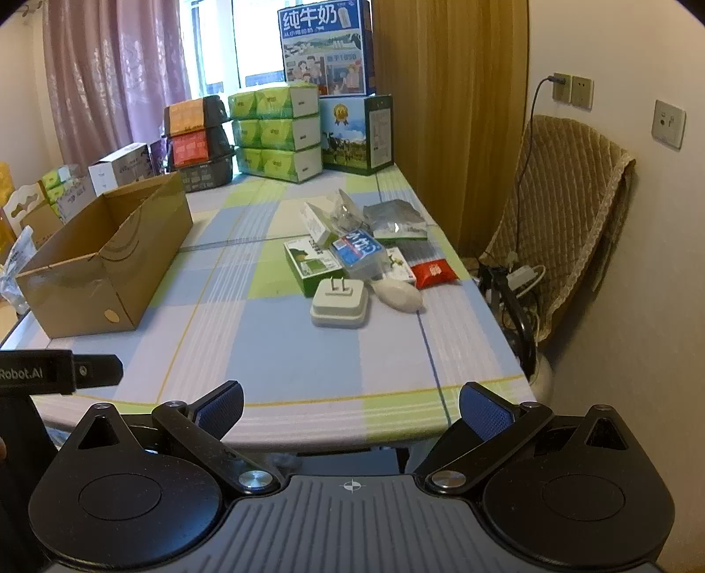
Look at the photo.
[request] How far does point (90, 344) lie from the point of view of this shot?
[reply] 14.7 in
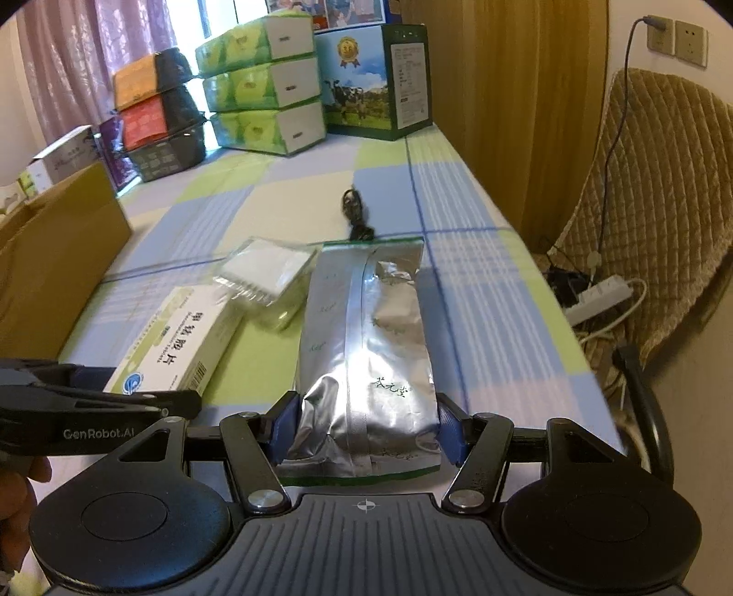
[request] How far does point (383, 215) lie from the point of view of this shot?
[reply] 13.8 in
